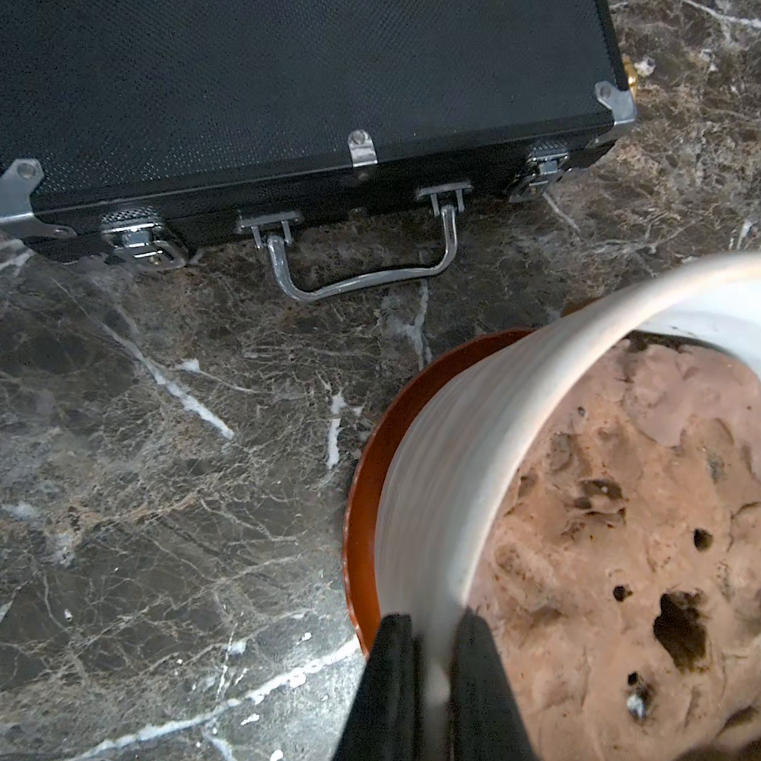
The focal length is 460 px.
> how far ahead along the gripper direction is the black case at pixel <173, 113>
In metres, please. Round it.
0.16 metres
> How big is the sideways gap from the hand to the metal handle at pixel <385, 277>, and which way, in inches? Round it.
left by 1 inch
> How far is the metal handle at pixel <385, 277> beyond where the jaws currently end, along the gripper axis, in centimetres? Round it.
19 centimetres
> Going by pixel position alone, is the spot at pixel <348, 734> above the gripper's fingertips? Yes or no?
no
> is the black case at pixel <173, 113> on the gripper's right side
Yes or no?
no
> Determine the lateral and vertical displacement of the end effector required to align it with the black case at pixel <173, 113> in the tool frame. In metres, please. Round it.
left by 0.11 metres; up by 0.09 metres
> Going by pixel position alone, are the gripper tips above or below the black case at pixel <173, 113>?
below
